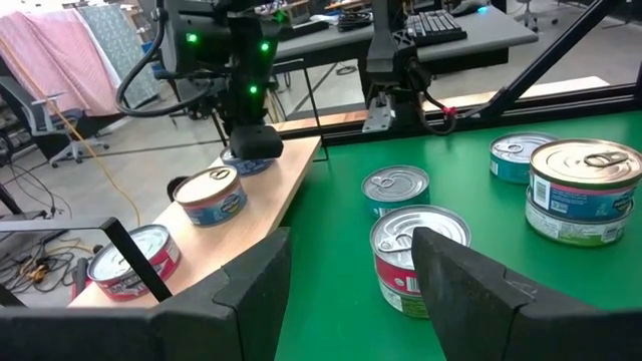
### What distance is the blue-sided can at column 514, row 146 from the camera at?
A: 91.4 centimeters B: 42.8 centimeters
B

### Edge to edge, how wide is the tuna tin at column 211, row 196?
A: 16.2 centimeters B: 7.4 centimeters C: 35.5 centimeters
B

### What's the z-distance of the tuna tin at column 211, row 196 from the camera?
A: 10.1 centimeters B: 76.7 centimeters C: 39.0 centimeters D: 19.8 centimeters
C

